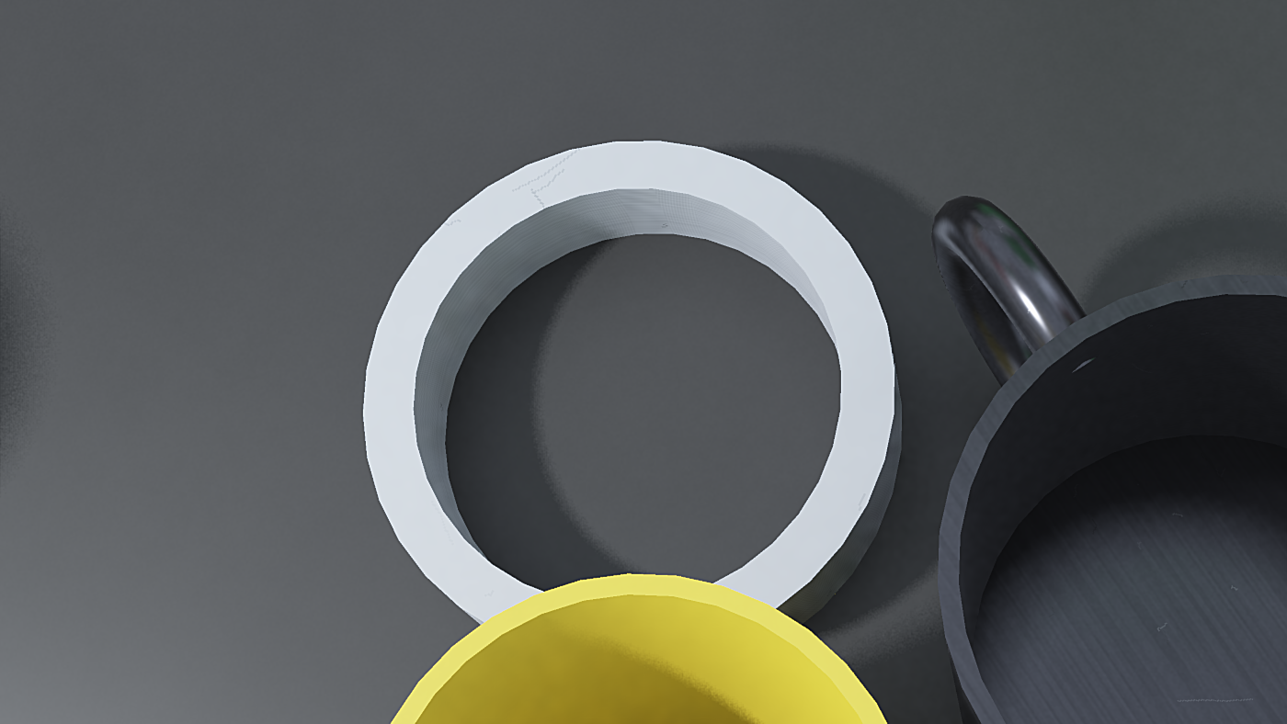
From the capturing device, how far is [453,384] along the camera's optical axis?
0.449 m

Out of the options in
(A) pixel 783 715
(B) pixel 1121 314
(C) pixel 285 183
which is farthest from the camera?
(C) pixel 285 183

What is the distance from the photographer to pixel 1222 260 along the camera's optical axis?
1.419ft

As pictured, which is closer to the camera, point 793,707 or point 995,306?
point 793,707

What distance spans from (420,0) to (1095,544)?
0.170 meters

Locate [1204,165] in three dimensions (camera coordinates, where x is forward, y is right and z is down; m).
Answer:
(0.438, 0.103, -0.036)

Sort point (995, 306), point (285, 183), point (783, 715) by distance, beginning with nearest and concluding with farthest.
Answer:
point (783, 715), point (995, 306), point (285, 183)

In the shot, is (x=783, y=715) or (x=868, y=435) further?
(x=868, y=435)

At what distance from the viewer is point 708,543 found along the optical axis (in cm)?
43.2

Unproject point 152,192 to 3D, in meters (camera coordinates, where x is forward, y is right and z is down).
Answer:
(0.470, -0.097, -0.033)

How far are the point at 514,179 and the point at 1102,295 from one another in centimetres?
10.9

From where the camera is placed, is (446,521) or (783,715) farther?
(446,521)

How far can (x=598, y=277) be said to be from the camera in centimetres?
45.0

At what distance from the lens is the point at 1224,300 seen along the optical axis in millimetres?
349

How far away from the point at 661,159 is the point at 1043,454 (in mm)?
89

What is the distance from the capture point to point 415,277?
0.430 metres

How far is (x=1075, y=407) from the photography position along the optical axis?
1.244 ft

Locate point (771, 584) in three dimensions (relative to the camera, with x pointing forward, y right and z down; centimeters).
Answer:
(40.4, 2.2, 3.8)

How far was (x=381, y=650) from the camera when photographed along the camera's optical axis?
1.431 ft

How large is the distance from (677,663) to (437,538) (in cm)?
6.4

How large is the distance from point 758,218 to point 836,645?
0.253ft

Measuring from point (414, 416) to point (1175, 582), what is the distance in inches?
5.36

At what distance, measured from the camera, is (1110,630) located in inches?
16.24
